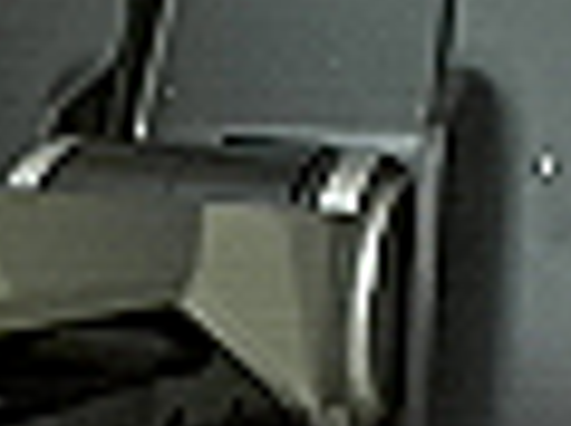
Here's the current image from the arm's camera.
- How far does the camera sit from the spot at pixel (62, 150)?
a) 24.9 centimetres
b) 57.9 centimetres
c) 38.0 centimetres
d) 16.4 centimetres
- c)
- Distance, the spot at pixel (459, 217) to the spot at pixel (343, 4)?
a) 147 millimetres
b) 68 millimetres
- a)
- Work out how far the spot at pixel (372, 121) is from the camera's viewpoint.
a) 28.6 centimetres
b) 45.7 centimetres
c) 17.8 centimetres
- b)
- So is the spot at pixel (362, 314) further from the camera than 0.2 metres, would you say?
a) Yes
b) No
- a)
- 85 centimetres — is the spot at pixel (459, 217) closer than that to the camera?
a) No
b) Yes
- b)
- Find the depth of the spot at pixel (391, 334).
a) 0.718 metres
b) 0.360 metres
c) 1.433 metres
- b)
